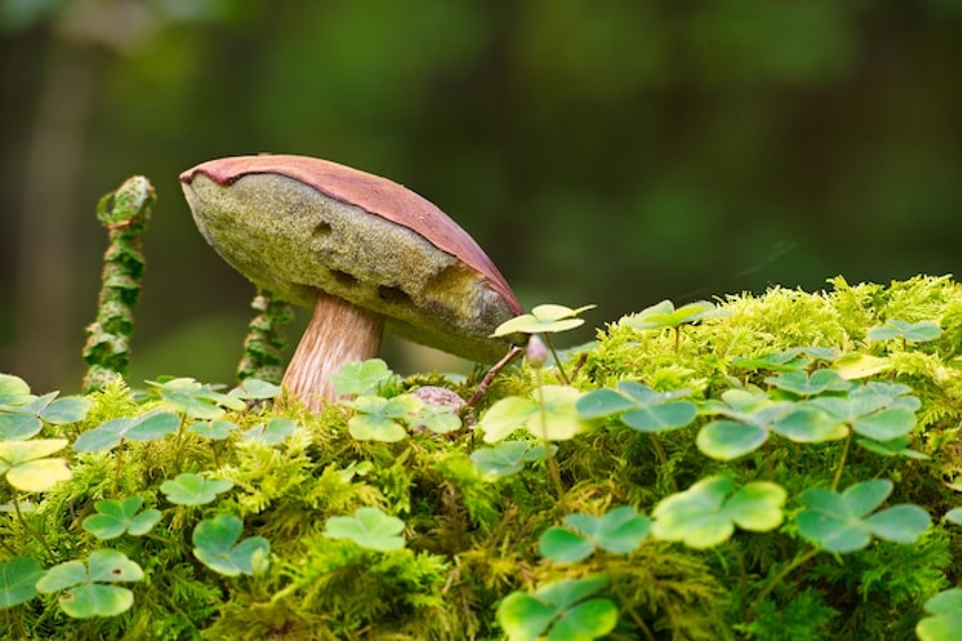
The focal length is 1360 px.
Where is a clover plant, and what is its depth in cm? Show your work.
Position in the image: (92, 584)
Opposite edges: (37, 591), (143, 575)
Apparent size = √((143 − 37)² + (591 − 575)²) = 107 px
True size ≈ 2.0 cm
Depth = focal length × true size ÷ apparent size = 1360 × 2.0 ÷ 107 = 25.4 cm
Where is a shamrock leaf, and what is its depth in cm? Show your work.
Position in the image: (718, 511)
Opposite edges: (653, 523), (784, 500)
Apparent size = √((784 − 653)² + (523 − 500)²) = 133 px
True size ≈ 2.2 cm
Depth = focal length × true size ÷ apparent size = 1360 × 2.2 ÷ 133 = 22.5 cm
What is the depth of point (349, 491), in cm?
27.0
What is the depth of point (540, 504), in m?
0.27
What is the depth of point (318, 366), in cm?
37.1
